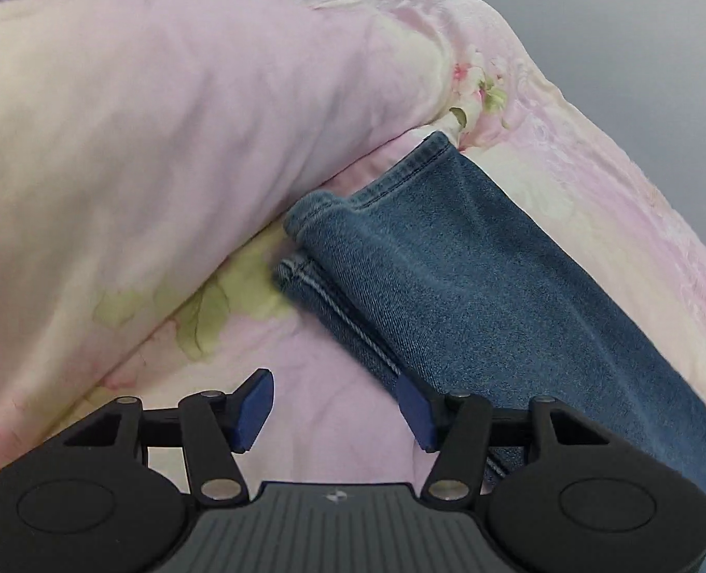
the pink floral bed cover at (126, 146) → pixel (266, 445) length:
14.4 cm
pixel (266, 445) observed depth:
17.0 cm
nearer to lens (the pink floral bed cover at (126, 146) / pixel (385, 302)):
the pink floral bed cover at (126, 146)
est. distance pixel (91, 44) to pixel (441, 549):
19.5 cm
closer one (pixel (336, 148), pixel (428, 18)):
pixel (336, 148)
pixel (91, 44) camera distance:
10.9 cm
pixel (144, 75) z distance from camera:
12.5 cm
